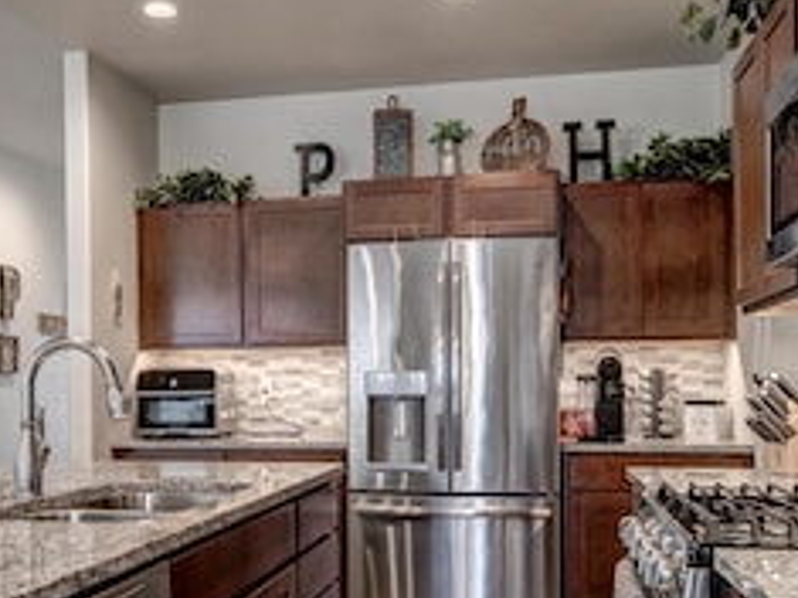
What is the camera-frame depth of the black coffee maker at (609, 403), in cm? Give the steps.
Opposite edges: (610, 355), (610, 442)
Real size parallel to the image plane ≈ 40.5 cm
Size in pixels = 442 − 355 = 87 px
Focal length ≈ 990 px
Distance = focal length × real size ÷ size in pixels = 990 × 40.5 ÷ 87 = 460.9 cm
